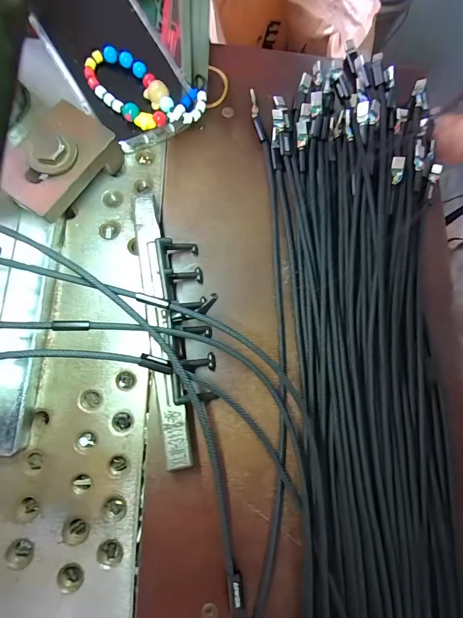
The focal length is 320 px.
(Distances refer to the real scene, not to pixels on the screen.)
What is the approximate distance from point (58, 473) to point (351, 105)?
0.343m

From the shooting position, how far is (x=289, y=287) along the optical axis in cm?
23.5

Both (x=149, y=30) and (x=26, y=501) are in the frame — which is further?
(x=149, y=30)

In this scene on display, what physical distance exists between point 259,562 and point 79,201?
0.883 feet

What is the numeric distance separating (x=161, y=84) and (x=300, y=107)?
113 millimetres

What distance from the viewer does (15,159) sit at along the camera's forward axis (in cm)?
20.2

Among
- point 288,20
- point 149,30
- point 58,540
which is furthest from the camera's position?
point 288,20

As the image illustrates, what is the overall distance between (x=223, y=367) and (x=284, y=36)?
0.876m

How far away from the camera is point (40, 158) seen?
19.9 cm

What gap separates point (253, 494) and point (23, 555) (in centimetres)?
14.0

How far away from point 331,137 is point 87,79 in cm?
19.1

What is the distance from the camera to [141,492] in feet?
0.649

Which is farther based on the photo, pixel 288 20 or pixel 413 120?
pixel 288 20

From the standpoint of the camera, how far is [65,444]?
7.84 inches

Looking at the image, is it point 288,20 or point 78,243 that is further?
point 288,20

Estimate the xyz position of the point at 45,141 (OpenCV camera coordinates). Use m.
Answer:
(-0.118, -0.107, 0.201)

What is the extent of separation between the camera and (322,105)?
0.251m

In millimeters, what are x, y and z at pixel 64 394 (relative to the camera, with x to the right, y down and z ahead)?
(-107, 55, 204)

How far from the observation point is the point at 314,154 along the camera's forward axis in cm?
25.1

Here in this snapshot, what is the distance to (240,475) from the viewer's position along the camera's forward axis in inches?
8.04

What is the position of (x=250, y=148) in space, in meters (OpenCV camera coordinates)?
(0.015, -0.126, 0.249)

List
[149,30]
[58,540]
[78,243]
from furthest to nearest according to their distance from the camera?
[149,30] > [78,243] > [58,540]

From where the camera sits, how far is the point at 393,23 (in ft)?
3.655
